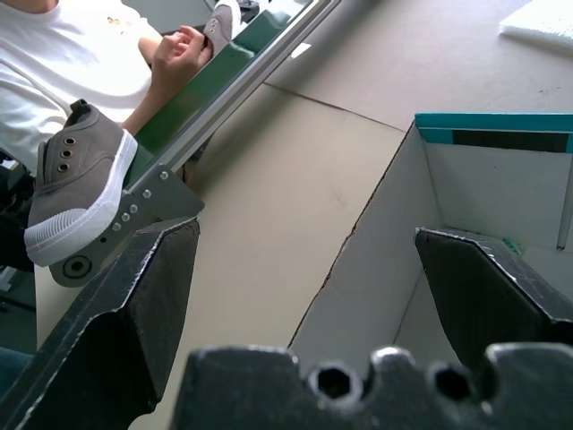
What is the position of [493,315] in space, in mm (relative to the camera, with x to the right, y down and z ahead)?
(41, 20, 69)

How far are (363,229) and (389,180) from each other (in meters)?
0.029

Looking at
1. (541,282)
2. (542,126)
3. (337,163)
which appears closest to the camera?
(541,282)

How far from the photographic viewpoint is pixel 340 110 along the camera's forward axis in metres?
0.372

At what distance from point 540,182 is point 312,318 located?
12.5cm

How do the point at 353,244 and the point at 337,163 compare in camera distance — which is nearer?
the point at 353,244

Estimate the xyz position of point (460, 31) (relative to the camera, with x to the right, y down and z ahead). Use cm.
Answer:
(17.8, -18.5, 35.8)

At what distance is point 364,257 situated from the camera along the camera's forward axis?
168mm

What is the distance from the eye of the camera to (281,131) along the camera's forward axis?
0.401m

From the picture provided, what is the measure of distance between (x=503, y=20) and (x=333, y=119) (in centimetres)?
18.2

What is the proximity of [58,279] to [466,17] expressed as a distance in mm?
466

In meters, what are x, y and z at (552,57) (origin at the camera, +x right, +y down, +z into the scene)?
(0.212, -0.124, 0.280)

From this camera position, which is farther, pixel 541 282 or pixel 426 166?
pixel 426 166

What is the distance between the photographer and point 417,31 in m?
0.394

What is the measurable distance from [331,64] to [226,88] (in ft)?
0.490

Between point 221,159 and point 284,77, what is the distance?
0.147 meters

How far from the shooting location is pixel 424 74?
0.342 meters

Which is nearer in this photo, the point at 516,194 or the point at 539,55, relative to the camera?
the point at 516,194

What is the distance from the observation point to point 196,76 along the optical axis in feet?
1.361

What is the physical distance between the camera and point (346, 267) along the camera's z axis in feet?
0.516

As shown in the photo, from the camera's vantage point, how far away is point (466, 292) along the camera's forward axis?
0.255ft

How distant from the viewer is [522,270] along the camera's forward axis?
68 millimetres

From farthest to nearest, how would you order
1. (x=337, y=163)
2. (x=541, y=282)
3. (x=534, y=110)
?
1. (x=337, y=163)
2. (x=534, y=110)
3. (x=541, y=282)
